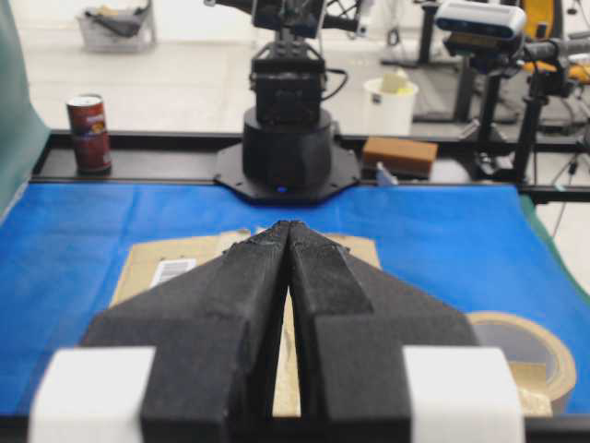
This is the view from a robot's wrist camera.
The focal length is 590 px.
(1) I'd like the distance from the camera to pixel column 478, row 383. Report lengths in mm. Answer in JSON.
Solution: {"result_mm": 63}
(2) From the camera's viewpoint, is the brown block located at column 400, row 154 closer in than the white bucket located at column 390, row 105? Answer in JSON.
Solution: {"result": true}
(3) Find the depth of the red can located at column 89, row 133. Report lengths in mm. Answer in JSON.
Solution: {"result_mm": 822}
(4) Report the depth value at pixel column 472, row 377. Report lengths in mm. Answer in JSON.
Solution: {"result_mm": 64}
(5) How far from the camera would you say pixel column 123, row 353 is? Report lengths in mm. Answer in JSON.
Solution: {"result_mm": 67}
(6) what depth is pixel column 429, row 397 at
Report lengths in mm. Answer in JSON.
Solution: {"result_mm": 62}
